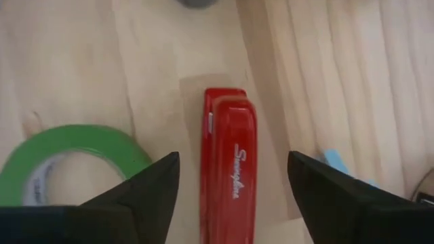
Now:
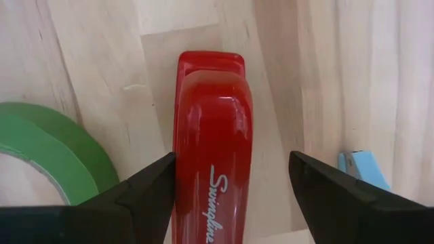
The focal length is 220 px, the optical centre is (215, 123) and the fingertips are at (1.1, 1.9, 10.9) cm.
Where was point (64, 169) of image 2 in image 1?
[129, 165]
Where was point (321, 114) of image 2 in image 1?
[299, 125]
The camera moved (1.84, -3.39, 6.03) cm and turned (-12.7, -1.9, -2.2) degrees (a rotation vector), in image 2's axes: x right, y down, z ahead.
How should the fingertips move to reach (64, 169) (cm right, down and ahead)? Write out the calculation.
Same point in image 1: (129, 165)
Lens distortion: small
Without the rotation = (129, 165) rotated by (12.7, 1.9, 2.2) degrees = (138, 112)
Shift in x = 138 − 64 = 74 px
Pixels from centre = 138 − 215 = -77 px
Depth = (focal length × move right − pixels from centre × move ahead) ÷ shift = (220 × 1.84 − (-77) × 6.03) ÷ 74 = (404.8 − (-464.31)) ÷ 74 = 869.11 ÷ 74 = 11.7 cm
Right of the camera = (x − centre x) × depth ÷ focal length = (64 − 215) × 11.7 ÷ 220 = -8.0 cm
Down from the camera = (y − centre y) × depth ÷ focal length = (169 − 123) × 11.7 ÷ 220 = 2.4 cm
From the fingertips = (right, down, depth) − fingertips = (-8.0, 2.4, 11.7) − (1.1, 1.9, 10.9) = (-9.1, 0.5, 0.8) cm
Between the fingers? no
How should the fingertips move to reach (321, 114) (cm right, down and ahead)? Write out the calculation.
Same point in image 1: (299, 125)
Lens distortion: small
Without the rotation = (299, 125) rotated by (12.7, 1.9, 2.2) degrees = (310, 79)
Shift in y = 79 − 114 = -35 px
Pixels from centre = 79 − 123 = -44 px
Depth = (focal length × move down − pixels from centre × move ahead) ÷ shift = (220 × (-3.39) − (-44) × 6.03) ÷ (-35) = (-745.8 − (-265.32)) ÷ (-35) = -480.48 ÷ (-35) = 13.7 cm
Right of the camera = (x − centre x) × depth ÷ focal length = (321 − 215) × 13.7 ÷ 220 = 6.6 cm
Down from the camera = (y − centre y) × depth ÷ focal length = (114 − 123) × 13.7 ÷ 220 = -0.6 cm
From the fingertips = (right, down, depth) − fingertips = (6.6, -0.6, 13.7) − (1.1, 1.9, 10.9) = (5.5, -2.5, 2.8) cm
Between the fingers? no
